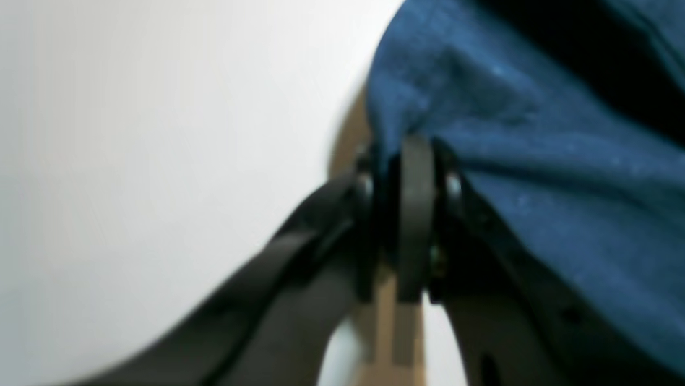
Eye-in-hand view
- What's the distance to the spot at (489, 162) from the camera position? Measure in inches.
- around 4.9 in
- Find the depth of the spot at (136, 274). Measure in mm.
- around 125 mm
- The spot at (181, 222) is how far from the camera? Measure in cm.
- around 12.7 cm
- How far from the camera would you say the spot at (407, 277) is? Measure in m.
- around 0.104 m
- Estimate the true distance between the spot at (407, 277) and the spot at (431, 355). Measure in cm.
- around 3.4 cm
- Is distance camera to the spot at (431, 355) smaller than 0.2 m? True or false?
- true
